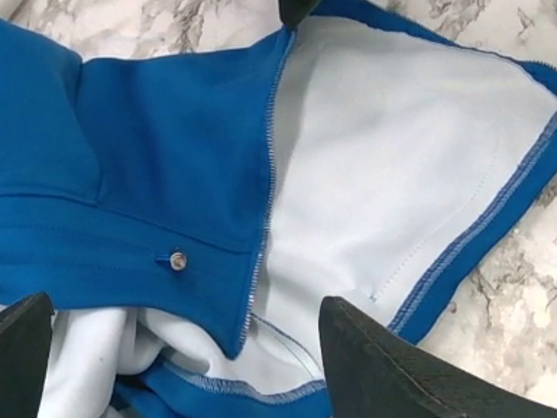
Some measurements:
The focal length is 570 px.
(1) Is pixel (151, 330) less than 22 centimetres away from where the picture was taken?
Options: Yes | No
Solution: No
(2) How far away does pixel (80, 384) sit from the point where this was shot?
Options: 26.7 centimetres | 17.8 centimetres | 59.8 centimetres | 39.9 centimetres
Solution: 26.7 centimetres
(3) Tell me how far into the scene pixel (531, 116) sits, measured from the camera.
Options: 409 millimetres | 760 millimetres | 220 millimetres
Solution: 409 millimetres
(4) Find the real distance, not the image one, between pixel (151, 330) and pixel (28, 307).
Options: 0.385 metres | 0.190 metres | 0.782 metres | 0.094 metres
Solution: 0.190 metres
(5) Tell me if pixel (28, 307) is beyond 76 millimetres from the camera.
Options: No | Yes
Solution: Yes
